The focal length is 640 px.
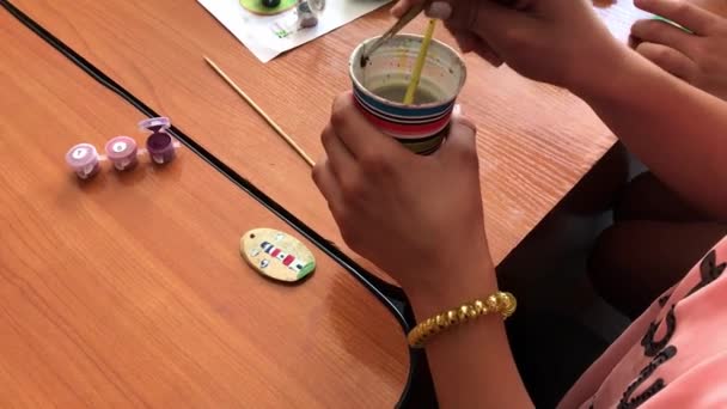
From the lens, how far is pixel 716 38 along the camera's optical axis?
75cm

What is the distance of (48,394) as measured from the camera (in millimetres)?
486

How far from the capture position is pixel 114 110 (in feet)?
2.28

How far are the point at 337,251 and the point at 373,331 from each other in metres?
0.09

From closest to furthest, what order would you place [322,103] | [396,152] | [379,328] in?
[396,152] → [379,328] → [322,103]

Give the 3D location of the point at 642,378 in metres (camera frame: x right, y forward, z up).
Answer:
(0.21, 0.48, -0.13)

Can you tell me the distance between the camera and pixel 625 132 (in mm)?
633

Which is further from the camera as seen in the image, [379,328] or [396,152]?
[379,328]

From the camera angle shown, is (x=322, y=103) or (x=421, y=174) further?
(x=322, y=103)

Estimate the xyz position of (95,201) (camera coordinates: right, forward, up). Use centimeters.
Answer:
(-26, 61, 0)

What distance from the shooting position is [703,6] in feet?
2.92

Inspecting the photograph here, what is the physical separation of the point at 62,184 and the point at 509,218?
44 cm

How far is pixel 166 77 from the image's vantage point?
75 centimetres

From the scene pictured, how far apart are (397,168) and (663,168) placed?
320 mm

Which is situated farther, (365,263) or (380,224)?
(365,263)

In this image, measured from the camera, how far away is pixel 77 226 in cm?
59

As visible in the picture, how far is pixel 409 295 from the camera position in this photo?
506 mm

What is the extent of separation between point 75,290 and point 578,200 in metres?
0.53

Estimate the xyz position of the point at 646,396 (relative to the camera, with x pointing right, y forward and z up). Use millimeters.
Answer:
(203, 457, -138)

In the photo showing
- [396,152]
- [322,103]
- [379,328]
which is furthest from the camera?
[322,103]

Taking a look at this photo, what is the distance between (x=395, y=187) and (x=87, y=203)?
1.04 feet

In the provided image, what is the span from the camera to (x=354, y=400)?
503 millimetres

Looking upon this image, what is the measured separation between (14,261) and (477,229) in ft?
1.32
